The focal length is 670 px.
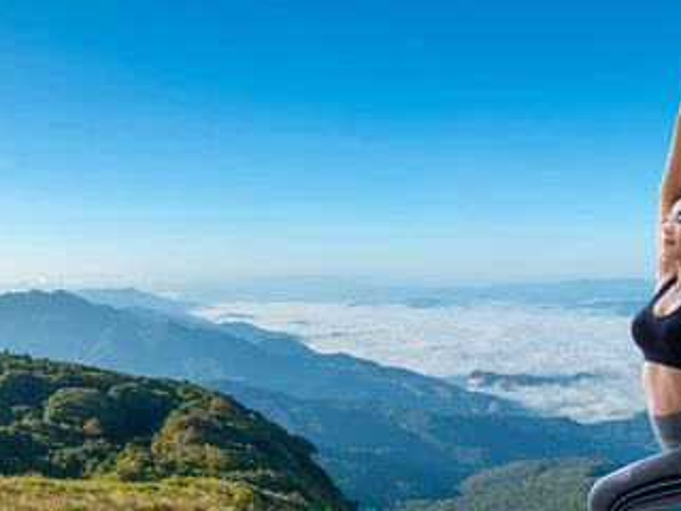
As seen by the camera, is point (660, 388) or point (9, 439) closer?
point (660, 388)

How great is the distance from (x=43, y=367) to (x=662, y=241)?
202 feet

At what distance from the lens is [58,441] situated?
122ft

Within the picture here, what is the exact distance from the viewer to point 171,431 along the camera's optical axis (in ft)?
138

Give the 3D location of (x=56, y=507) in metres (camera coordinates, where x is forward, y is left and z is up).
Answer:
(10.89, 4.31, -3.88)

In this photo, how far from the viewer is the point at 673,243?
4008 mm

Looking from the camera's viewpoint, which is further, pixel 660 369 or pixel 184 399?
pixel 184 399

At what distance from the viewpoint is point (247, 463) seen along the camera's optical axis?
119 feet

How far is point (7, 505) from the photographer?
33.2ft

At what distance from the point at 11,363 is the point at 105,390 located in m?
9.60

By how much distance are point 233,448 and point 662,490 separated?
123ft

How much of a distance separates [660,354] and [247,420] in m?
48.0

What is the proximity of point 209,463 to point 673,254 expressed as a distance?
110 feet

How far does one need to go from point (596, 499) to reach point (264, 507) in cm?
1693

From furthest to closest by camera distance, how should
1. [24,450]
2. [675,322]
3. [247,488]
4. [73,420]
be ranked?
[73,420] → [24,450] → [247,488] → [675,322]

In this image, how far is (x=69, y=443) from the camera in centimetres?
3730

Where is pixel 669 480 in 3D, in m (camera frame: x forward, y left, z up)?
(3.98, -2.05, -1.40)

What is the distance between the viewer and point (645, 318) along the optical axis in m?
4.09

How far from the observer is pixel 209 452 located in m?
36.5

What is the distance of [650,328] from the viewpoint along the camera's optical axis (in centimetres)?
400

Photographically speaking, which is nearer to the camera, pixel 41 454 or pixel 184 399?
pixel 41 454

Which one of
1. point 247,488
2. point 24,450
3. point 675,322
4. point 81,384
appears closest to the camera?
point 675,322

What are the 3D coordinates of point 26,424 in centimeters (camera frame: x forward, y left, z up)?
(3974, 1731, -945)
